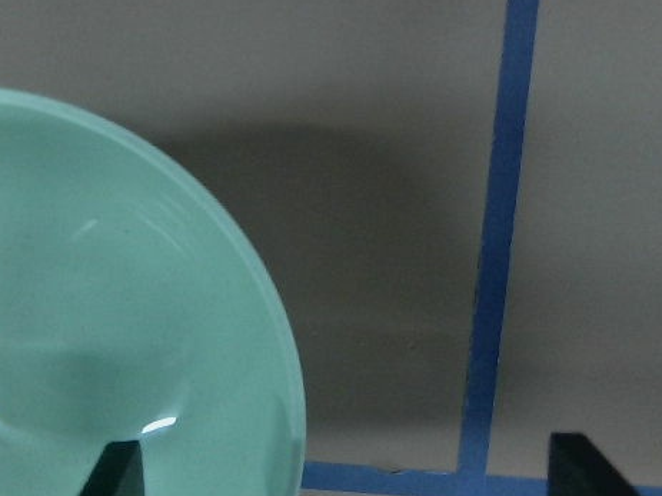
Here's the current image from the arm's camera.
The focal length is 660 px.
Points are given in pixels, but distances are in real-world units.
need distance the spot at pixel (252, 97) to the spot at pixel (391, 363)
9.5cm

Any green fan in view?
no

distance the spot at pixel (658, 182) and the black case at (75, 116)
No black case in view, so I can't say.

